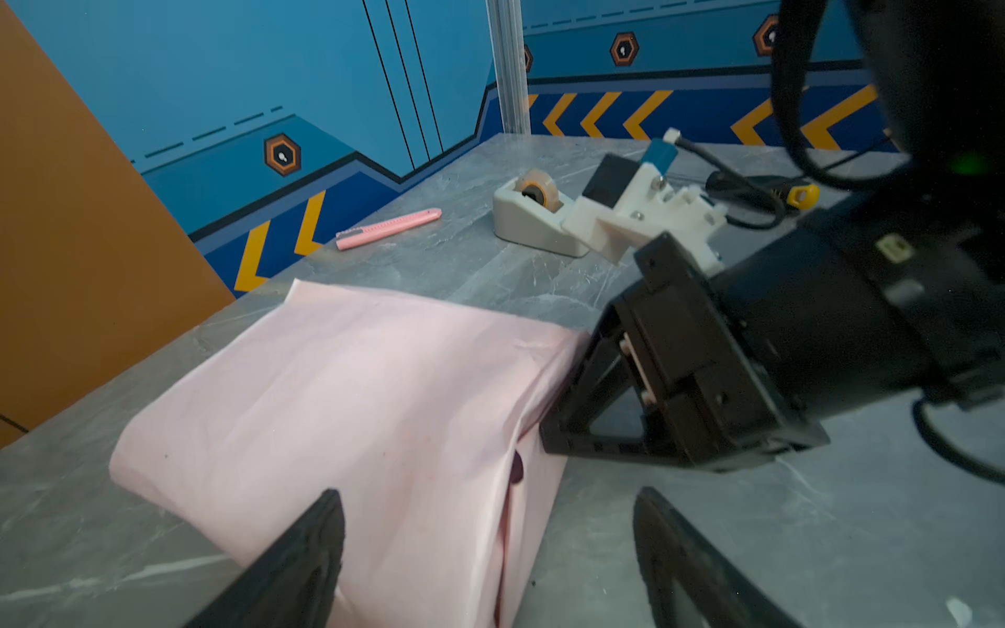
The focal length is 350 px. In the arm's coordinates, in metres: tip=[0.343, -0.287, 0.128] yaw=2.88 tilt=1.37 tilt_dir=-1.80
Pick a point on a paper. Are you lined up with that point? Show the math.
Paper: at (354, 407)
Spot straight below the gripper: (516, 592)
Offset right in the picture: about -0.070 m
Offset up in the picture: about 0.065 m
Picture right, in the arm's axes = (cos(yaw), sin(yaw)) = (cos(2.88), sin(2.88)) = (-0.966, 0.259)
Picture up, in the arm's axes = (-sin(yaw), cos(yaw)) = (-0.259, -0.966)
Move = offset right * picture right + offset up * picture up = -0.070 * (-0.966, 0.259) + 0.065 * (-0.259, -0.966) = (0.051, -0.081) m
Target = tip + move = (0.343, -0.287) + (0.051, -0.081) = (0.394, -0.368) m
Distance to move = sqrt(0.051^2 + (-0.081)^2) = 0.096 m
Lined up (within 0.02 m)? 0.096 >= 0.02, so no
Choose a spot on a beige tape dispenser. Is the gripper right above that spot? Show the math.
Beige tape dispenser: at (535, 217)
Spot straight below the gripper: (516, 592)
Offset right in the picture: about 0.043 m
Offset up in the picture: about 0.300 m
Picture right, in the arm's axes = (cos(yaw), sin(yaw)) = (cos(2.88), sin(2.88)) = (-0.966, 0.259)
Picture up, in the arm's axes = (-sin(yaw), cos(yaw)) = (-0.259, -0.966)
Move = offset right * picture right + offset up * picture up = 0.043 * (-0.966, 0.259) + 0.300 * (-0.259, -0.966) = (-0.119, -0.279) m
Target = tip + move = (0.343, -0.287) + (-0.119, -0.279) = (0.224, -0.566) m
Distance to move = sqrt((-0.119)^2 + (-0.279)^2) = 0.303 m
Lined up (within 0.02 m)? 0.303 >= 0.02, so no
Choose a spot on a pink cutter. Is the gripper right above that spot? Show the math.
Pink cutter: at (389, 228)
Spot straight below the gripper: (516, 592)
Offset right in the picture: about -0.144 m
Offset up in the picture: about 0.386 m
Picture right, in the arm's axes = (cos(yaw), sin(yaw)) = (cos(2.88), sin(2.88)) = (-0.966, 0.259)
Picture up, in the arm's axes = (-sin(yaw), cos(yaw)) = (-0.259, -0.966)
Move = offset right * picture right + offset up * picture up = -0.144 * (-0.966, 0.259) + 0.386 * (-0.259, -0.966) = (0.039, -0.410) m
Target = tip + move = (0.343, -0.287) + (0.039, -0.410) = (0.382, -0.697) m
Distance to move = sqrt(0.039^2 + (-0.410)^2) = 0.412 m
Lined up (within 0.02 m)? 0.412 >= 0.02, so no
